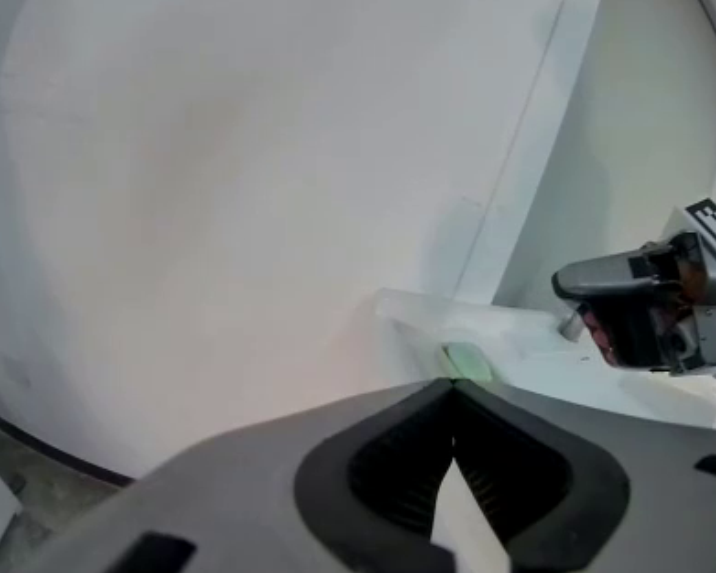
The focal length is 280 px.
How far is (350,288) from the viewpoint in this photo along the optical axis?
0.48 meters

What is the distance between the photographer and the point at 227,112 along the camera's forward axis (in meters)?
0.35

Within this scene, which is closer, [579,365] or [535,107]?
[535,107]

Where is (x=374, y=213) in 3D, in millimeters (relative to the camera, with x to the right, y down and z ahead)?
(23, -115, 431)

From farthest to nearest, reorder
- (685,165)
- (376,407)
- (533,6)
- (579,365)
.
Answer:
(685,165) → (579,365) → (533,6) → (376,407)

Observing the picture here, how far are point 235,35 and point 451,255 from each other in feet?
1.61

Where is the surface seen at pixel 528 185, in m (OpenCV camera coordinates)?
(0.314, -0.190, 0.427)

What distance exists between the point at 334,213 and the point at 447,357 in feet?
0.92

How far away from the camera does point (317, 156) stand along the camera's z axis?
38.8 cm

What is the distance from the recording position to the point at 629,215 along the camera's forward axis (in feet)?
2.11

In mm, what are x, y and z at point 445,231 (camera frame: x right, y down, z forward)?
(149, -95, 455)

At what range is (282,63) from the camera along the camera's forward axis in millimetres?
326

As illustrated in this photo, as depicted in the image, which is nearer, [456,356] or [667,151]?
[456,356]

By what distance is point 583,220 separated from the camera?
631mm

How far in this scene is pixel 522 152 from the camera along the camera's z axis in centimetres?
39.9

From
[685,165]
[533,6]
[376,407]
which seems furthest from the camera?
[685,165]

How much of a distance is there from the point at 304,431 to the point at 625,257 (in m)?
0.24

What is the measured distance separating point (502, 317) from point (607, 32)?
918mm

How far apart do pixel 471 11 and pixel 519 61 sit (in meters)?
0.12

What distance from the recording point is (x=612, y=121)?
1.629 ft

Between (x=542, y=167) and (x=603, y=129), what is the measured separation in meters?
0.43

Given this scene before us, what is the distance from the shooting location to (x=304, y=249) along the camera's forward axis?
1.469 ft

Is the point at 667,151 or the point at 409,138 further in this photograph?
the point at 667,151
